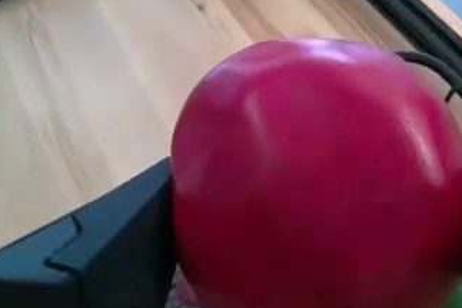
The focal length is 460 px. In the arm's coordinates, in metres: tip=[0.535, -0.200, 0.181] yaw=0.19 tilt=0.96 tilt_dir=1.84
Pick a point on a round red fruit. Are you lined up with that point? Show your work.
Round red fruit: at (319, 179)
Spot straight below the gripper: (318, 173)
Offset right in the image ~ 0.000 m
Offset up in the image ~ -0.015 m
Image right, in the arm's axes = (cos(yaw), sin(yaw)) = (cos(0.19), sin(0.19)) = (0.982, 0.189)
Image up, in the arm's axes = (-sin(yaw), cos(yaw)) = (-0.189, 0.982)
Move = offset right * image right + offset up * image up = 0.000 * (0.982, 0.189) + (-0.015) * (-0.189, 0.982) = (0.003, -0.015) m
Goal = tip + move = (0.535, -0.200) + (0.003, -0.015) = (0.538, -0.215) m
Length of the move = sqrt(0.003**2 + (-0.015)**2) = 0.015 m
Lined up (within 0.02 m)? 0.015 < 0.02, so yes
